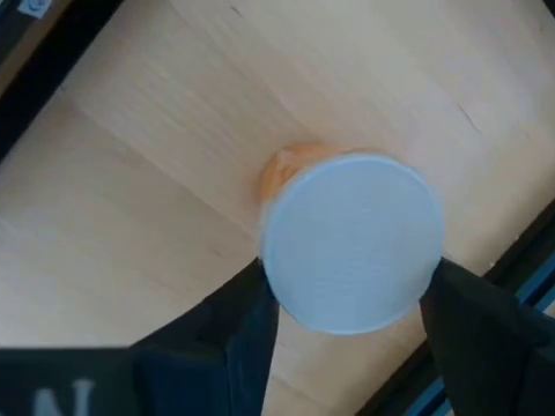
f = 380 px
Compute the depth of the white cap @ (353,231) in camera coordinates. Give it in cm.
Approximately 8.4 centimetres
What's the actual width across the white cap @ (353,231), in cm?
Approximately 4.2 centimetres
